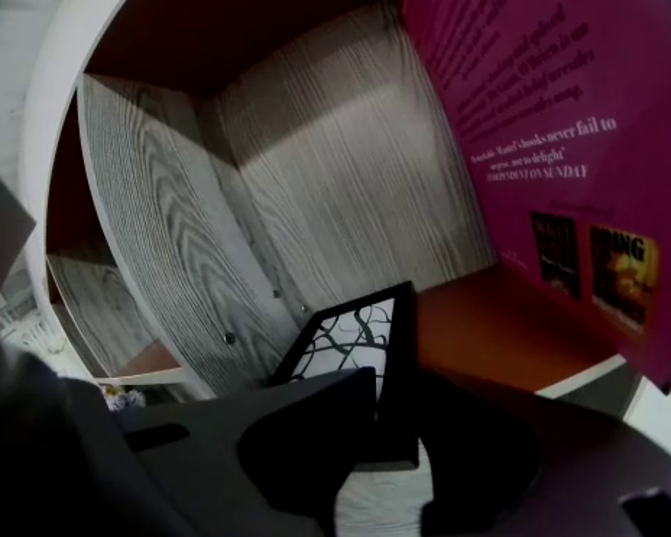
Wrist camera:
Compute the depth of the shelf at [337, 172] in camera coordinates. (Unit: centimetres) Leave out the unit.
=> 18
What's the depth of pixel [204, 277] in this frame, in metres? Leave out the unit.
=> 0.15
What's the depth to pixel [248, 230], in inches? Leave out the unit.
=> 8
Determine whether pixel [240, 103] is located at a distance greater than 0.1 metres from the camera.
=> Yes.
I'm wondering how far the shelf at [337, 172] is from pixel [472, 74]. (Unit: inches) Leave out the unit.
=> 5
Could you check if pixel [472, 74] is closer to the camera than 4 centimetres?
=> No.
